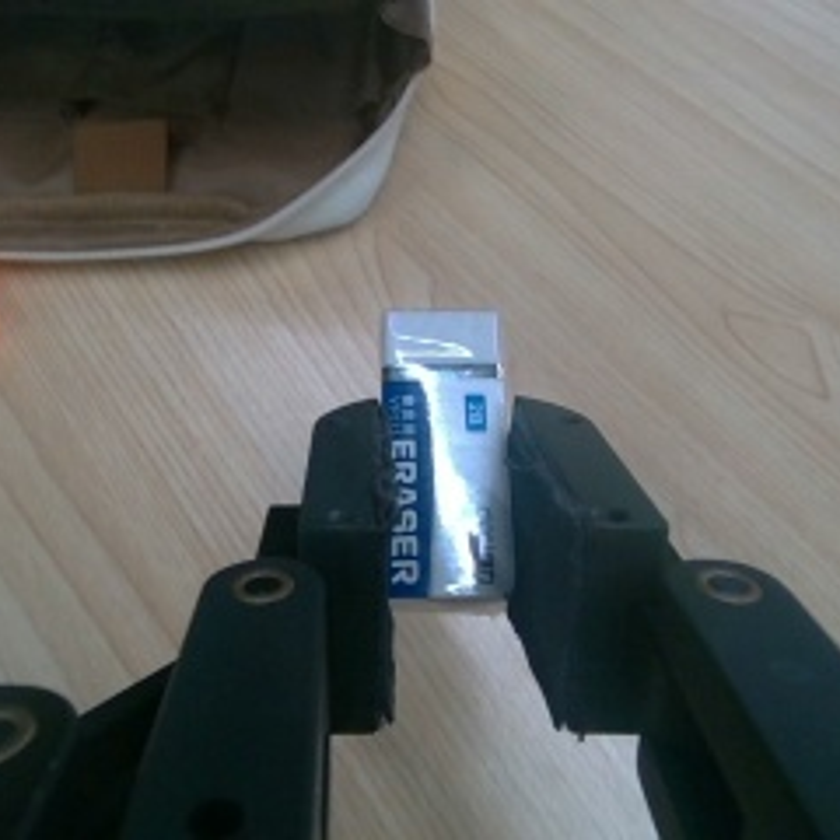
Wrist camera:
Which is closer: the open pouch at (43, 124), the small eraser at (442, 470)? small eraser
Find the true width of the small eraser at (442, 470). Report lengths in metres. 0.013
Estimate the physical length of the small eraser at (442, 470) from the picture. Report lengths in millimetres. 35
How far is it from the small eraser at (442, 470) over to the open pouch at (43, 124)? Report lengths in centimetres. 18.9
